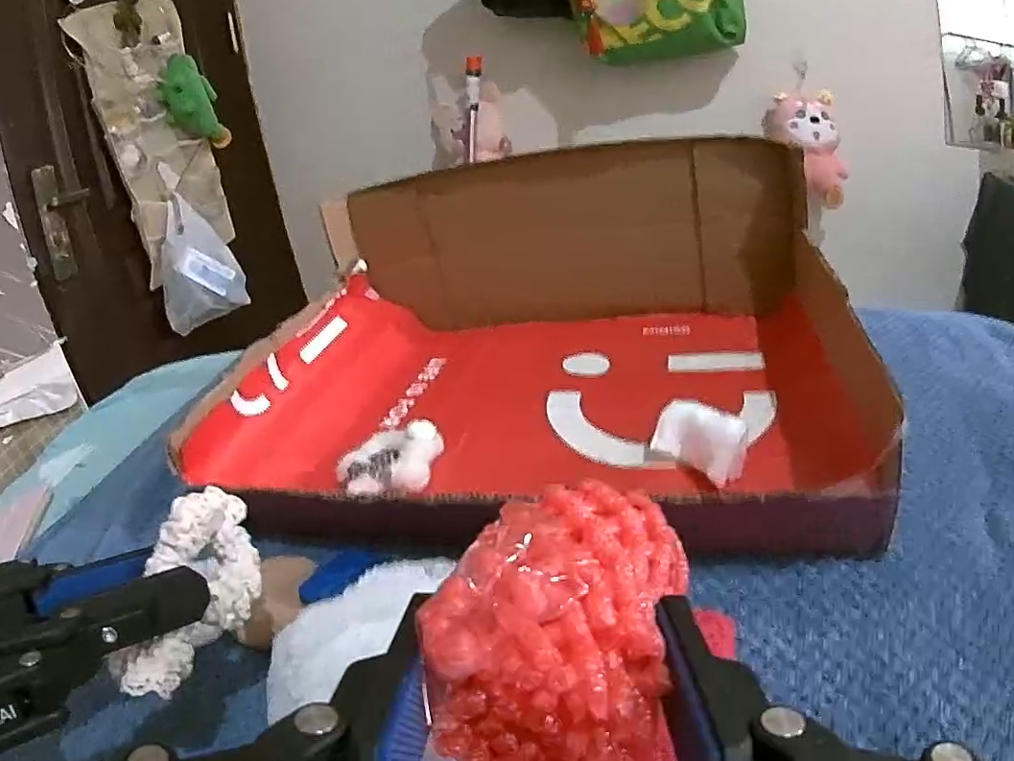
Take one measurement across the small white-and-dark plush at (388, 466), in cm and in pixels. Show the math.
Real size ≈ 6.1 cm
Edge pixels: (340, 484), (443, 446)
Size in pixels = √((443 - 340)² + (484 - 446)²) = 110 px
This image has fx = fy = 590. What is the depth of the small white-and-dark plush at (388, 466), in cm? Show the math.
Depth = focal length × real size / size in pixels = 590 × 6.1 / 110 = 32.7 cm
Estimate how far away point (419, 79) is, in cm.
117.7
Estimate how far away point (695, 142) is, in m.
0.355
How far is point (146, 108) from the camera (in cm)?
93.4
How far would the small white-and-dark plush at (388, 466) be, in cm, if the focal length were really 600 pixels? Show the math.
Depth = focal length × real size / size in pixels = 600 × 6.1 / 110 = 33.3 cm
